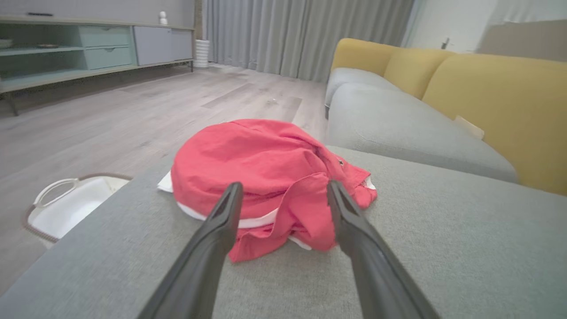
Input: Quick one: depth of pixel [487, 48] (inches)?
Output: About 54.4in from the camera.
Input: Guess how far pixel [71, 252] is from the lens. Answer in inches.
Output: Roughly 8.2in.
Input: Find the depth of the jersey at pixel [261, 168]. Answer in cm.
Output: Maybe 23.1cm.
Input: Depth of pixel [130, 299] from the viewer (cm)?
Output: About 17.6cm from the camera.
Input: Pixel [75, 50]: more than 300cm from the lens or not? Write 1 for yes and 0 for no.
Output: 0
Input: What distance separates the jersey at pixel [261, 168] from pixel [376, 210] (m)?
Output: Close to 0.173m.
